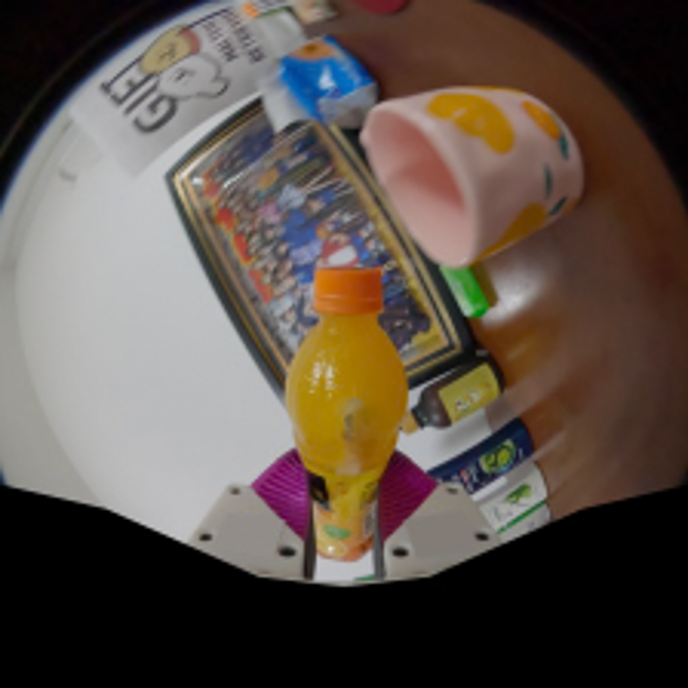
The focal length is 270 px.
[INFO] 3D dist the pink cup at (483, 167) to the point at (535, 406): 328 millimeters
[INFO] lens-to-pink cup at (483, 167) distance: 68 millimeters
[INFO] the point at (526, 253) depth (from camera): 172 millimeters
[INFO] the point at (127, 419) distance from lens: 597 millimeters
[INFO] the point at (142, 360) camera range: 543 millimeters
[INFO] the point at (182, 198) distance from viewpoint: 392 millimeters
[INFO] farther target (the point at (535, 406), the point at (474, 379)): the point at (474, 379)
